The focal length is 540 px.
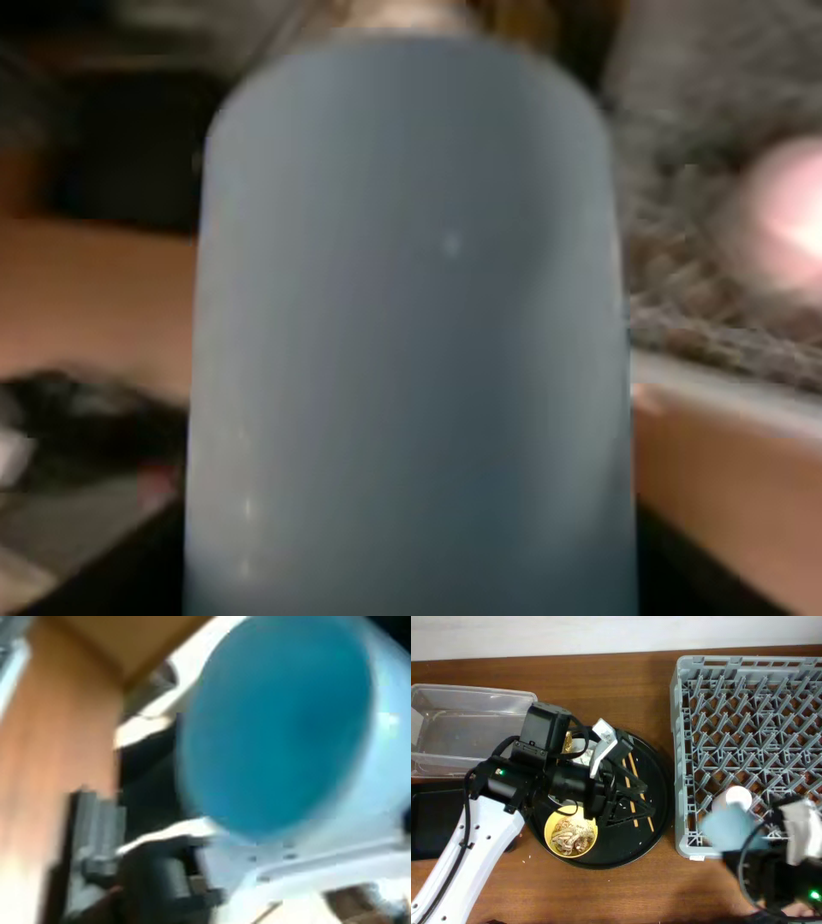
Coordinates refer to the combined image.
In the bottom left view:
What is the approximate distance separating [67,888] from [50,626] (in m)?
0.45

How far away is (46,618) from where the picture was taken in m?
0.81

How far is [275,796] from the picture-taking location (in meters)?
0.17

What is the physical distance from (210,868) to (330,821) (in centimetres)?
26.2

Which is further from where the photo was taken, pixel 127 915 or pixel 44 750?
pixel 44 750

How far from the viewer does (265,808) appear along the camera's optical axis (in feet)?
0.54

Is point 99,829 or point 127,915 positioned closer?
point 127,915

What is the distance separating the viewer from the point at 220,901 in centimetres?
40.5

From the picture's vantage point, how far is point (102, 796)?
64.1 cm

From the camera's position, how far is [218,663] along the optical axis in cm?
17.2

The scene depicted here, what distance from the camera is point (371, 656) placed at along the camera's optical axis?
14.7cm

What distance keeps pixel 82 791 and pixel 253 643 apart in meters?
0.48

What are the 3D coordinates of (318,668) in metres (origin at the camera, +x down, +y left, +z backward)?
(-0.029, -0.031, -0.162)

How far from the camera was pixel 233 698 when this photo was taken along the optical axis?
174mm

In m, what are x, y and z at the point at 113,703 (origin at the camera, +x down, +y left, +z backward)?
(-0.102, 0.143, -0.830)

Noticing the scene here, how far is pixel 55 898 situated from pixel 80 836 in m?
0.08

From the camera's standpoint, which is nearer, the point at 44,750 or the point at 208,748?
the point at 208,748

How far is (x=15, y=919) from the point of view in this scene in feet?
1.53

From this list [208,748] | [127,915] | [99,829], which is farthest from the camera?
[99,829]

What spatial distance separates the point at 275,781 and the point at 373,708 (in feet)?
0.12

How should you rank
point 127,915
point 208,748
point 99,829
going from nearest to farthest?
point 208,748 < point 127,915 < point 99,829

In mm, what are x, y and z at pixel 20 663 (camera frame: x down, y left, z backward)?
(-135, 233, -664)

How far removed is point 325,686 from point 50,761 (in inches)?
20.39
